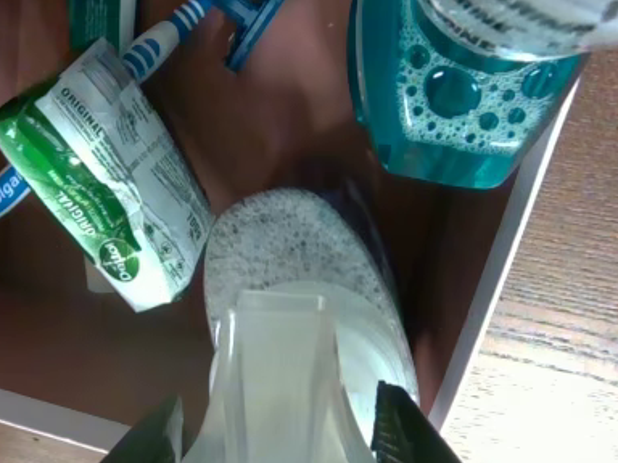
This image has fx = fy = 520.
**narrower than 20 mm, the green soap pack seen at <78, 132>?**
No

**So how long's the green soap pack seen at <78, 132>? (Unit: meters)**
Approx. 0.083 m

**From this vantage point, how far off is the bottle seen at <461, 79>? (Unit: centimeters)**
Approx. 8.1 cm

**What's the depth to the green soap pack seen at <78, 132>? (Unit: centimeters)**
Approx. 16.0 cm

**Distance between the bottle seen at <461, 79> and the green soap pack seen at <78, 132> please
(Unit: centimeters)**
Approx. 11.8 cm

